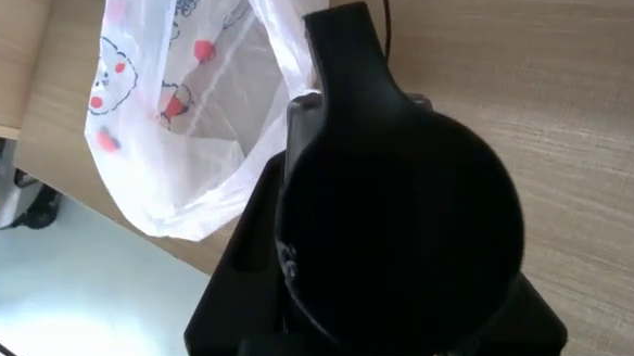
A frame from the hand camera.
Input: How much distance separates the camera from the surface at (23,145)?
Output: 61.5cm
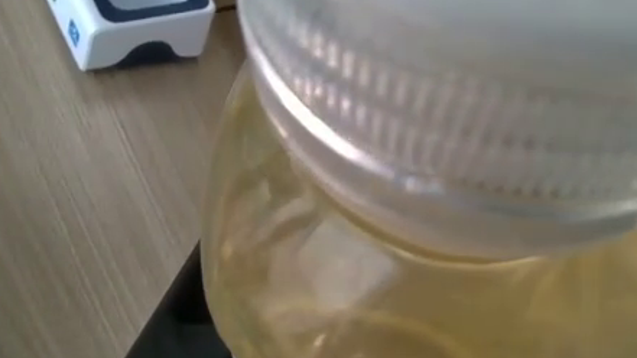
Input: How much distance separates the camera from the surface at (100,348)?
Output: 33.0cm
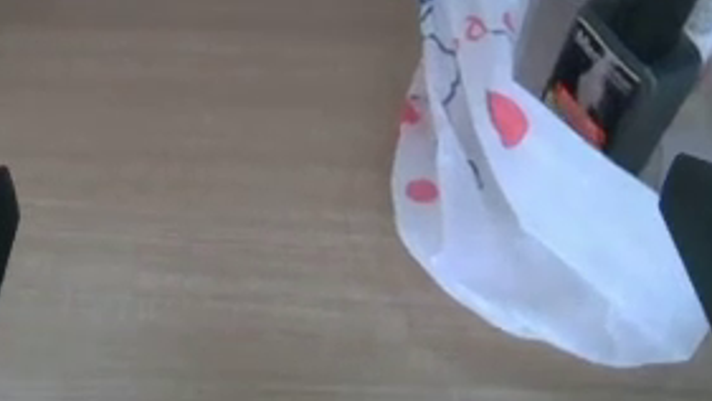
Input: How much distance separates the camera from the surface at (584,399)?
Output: 41.8cm
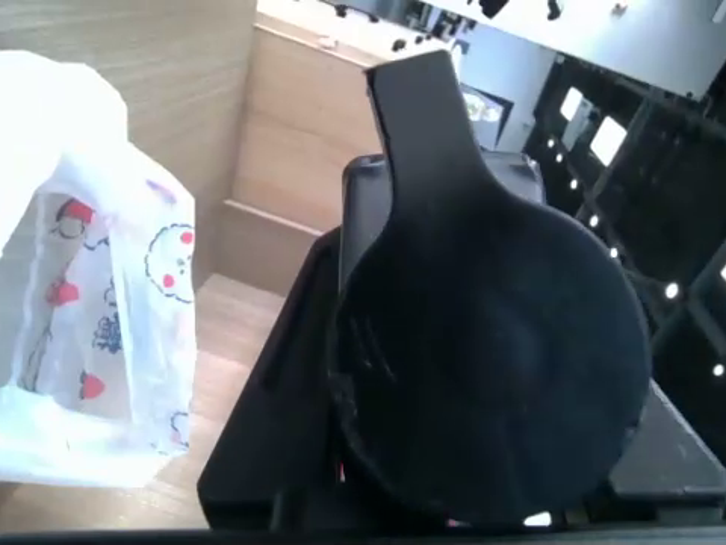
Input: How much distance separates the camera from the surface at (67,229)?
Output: 43.7cm
